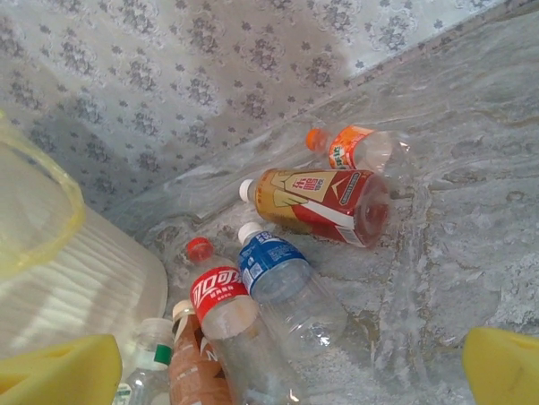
- If tape were laid horizontally from the left edge of the picture, which would it reach only using more tape, the red-labelled bottle @ (219,305) or the red-and-gold bottle @ (318,202)?
- the red-and-gold bottle
- If the photo were flipped upside down, which of the red-and-gold bottle @ (318,202) or the red-labelled bottle @ (219,305) would end up nearer the bottom edge?
- the red-and-gold bottle
- Reading the image from its right edge, does the red-labelled bottle @ (219,305) come later than the red-and-gold bottle @ (318,202)?
- yes
